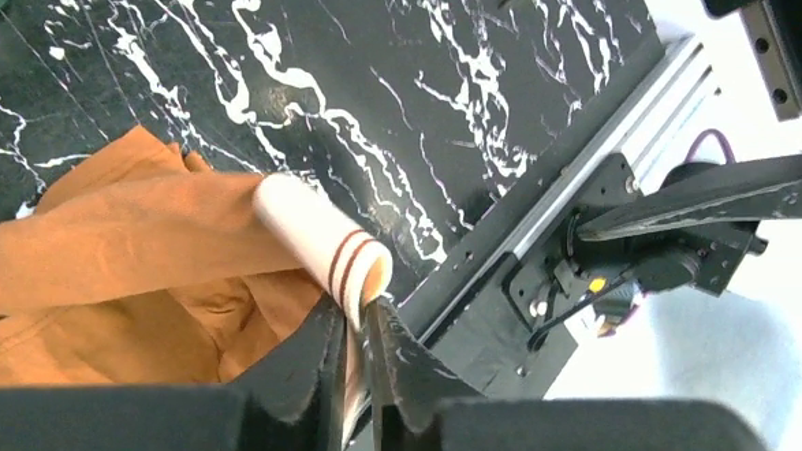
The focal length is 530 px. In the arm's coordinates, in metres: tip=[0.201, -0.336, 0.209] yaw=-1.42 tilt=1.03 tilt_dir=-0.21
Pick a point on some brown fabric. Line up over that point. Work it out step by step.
Brown fabric: at (156, 233)
Going straight down, the gripper lands at: (213, 285)
Error right in the picture ~ -0.049 m
Error up in the picture ~ 0.020 m
Picture right, in the arm's axes = (cos(yaw), sin(yaw)) = (cos(-1.42), sin(-1.42)) = (0.150, -0.989)
Picture up, in the arm's axes = (-sin(yaw), cos(yaw)) = (0.989, 0.150)
Move = error right * picture right + error up * picture up = -0.049 * (0.150, -0.989) + 0.020 * (0.989, 0.150) = (0.012, 0.051) m
New position = tip + move = (0.201, -0.336) + (0.012, 0.051) = (0.213, -0.285) m
Distance to move = sqrt(0.012**2 + 0.051**2) = 0.052 m
Lined up before moving (within 0.02 m)? 0.052 >= 0.02, so no
